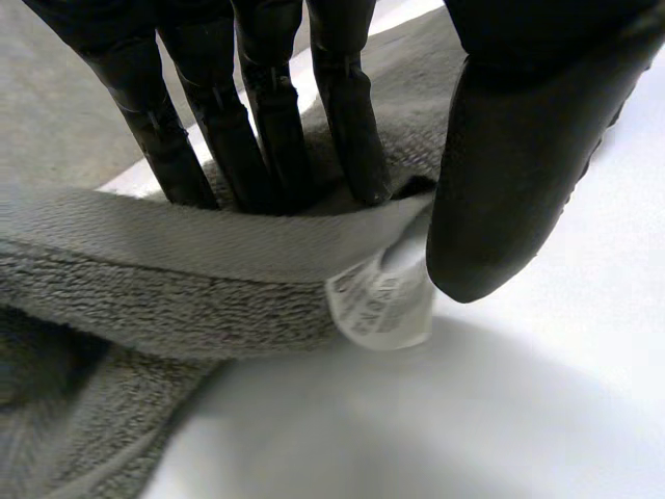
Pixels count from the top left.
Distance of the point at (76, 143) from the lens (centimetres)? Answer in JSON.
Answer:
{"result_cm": 53.7}
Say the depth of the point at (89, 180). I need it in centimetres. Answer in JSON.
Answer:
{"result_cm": 55.5}
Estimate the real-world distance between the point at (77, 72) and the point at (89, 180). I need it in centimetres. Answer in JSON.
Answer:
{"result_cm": 13.9}
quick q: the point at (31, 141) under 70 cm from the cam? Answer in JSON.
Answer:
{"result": true}
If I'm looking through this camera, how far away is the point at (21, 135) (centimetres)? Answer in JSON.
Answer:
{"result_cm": 49.7}
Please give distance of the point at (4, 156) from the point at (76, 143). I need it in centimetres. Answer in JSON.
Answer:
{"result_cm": 7.9}
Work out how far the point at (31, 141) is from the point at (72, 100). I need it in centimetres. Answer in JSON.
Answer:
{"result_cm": 7.4}
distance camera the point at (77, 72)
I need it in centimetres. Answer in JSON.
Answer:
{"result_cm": 52.6}
